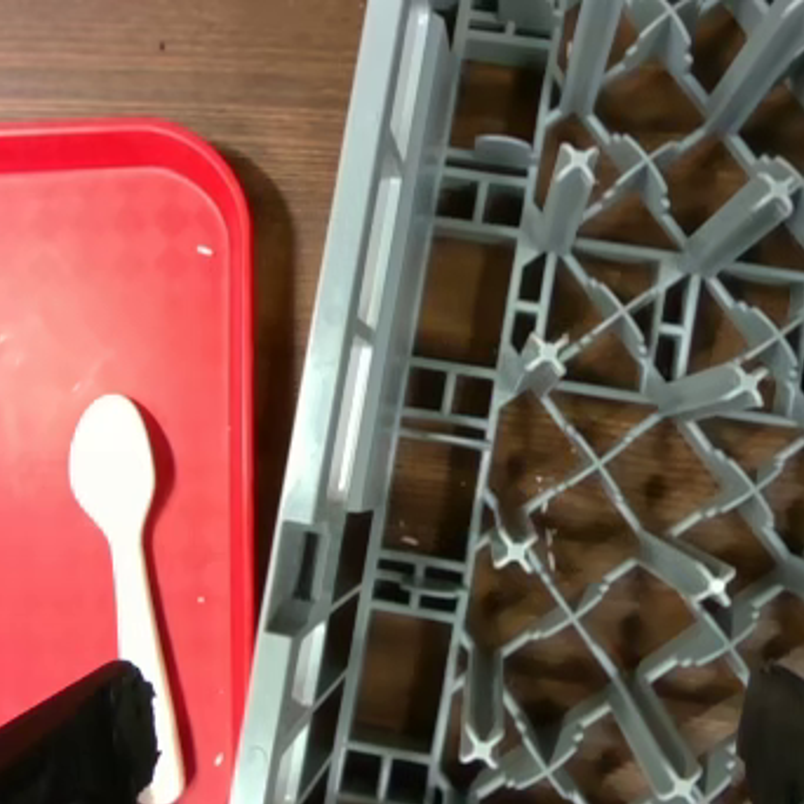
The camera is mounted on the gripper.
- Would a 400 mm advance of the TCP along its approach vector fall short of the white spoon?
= no
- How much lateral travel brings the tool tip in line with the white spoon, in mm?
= left 132
